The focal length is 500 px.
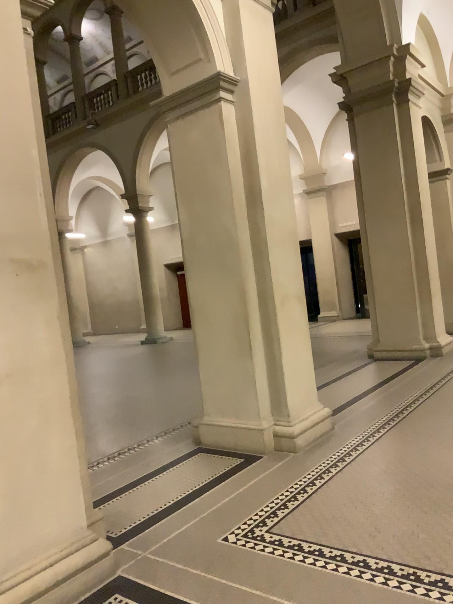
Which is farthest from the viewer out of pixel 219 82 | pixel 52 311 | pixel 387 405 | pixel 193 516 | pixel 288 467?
pixel 387 405

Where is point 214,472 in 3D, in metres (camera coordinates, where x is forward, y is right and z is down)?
(3.94, -0.08, 1.38)

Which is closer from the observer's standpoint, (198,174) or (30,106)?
(30,106)

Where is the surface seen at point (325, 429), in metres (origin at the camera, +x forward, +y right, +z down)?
(4.59, 0.91, 1.22)

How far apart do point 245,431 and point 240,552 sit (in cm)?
170

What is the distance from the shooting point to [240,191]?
4336 mm

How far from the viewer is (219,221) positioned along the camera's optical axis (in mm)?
4395

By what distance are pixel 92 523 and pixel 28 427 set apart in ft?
3.10

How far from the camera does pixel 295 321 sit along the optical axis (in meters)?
4.61

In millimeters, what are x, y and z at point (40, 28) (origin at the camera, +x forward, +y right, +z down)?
(2908, -1072, -1544)

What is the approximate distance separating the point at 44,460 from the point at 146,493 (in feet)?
4.33

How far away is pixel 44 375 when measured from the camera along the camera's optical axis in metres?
2.54

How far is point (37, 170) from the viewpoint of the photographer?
8.71 feet

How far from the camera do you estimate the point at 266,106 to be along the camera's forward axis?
451cm

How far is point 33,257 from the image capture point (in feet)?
8.36

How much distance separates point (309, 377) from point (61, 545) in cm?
270

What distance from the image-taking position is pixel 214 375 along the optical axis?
457 centimetres

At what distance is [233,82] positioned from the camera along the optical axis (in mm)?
4371

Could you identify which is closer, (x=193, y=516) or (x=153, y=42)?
(x=193, y=516)

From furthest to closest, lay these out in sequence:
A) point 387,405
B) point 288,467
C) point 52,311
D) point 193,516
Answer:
point 387,405
point 288,467
point 193,516
point 52,311

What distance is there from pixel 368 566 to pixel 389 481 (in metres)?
1.02

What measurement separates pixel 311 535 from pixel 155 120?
376cm
